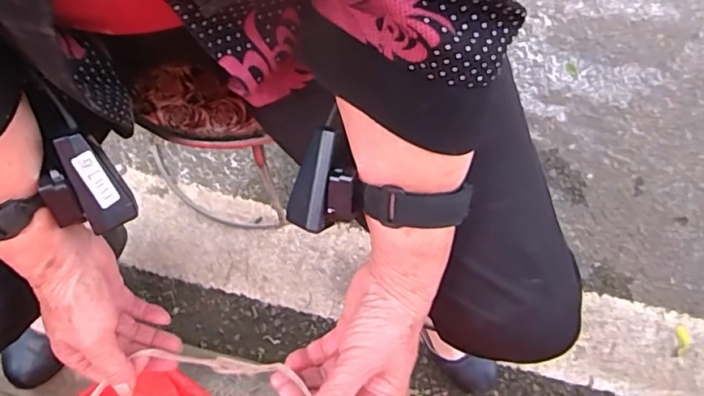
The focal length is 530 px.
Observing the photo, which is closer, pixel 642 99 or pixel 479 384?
pixel 479 384

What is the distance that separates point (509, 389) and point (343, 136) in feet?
2.198

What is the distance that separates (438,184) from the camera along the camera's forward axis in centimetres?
31.4

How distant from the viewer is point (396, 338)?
34.3cm

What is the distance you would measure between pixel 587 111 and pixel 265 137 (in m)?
0.690

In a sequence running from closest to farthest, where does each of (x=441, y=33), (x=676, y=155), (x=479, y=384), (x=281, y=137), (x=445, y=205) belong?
(x=441, y=33)
(x=445, y=205)
(x=281, y=137)
(x=479, y=384)
(x=676, y=155)

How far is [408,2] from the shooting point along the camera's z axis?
247 millimetres

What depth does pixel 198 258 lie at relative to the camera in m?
0.839

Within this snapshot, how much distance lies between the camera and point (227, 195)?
85.4cm

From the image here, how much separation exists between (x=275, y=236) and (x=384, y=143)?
1.843 ft

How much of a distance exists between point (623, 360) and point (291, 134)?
2.412 ft

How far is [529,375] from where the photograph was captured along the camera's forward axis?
2.799 ft

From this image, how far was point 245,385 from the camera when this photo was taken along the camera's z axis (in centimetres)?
74.0

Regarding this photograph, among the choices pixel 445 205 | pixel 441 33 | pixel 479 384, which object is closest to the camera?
pixel 441 33

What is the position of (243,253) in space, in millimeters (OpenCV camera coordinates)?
(-176, 89, 843)

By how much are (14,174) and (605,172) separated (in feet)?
2.883

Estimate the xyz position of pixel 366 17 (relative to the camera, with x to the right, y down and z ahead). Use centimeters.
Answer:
(0.7, -9.2, 26.7)

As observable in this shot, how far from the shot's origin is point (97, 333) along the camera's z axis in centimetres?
35.8

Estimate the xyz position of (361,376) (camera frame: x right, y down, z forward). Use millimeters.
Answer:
(6, 113, 339)

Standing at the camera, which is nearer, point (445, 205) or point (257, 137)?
point (445, 205)

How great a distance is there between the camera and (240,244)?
0.844 meters

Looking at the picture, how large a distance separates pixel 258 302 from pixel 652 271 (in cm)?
64.2

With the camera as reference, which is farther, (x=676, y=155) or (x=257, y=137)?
(x=676, y=155)
